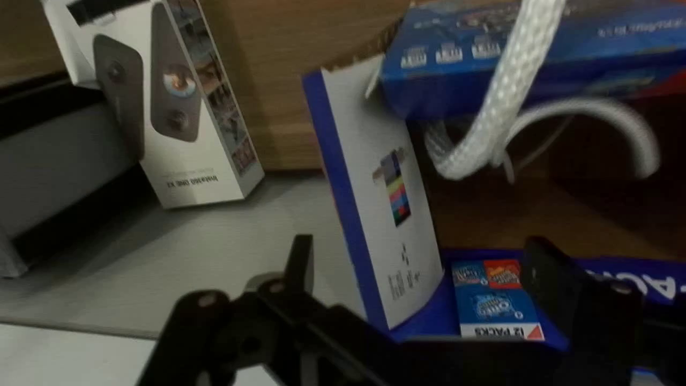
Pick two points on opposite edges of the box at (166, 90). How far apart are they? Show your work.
Physical size ≈ 12.2 cm
Edges: (113, 111), (223, 68)
Apparent size = √((223 - 113)² + (111 - 68)²) = 118 px
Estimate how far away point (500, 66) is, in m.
0.14
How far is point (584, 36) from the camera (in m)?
0.15
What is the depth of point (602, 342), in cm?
8.6
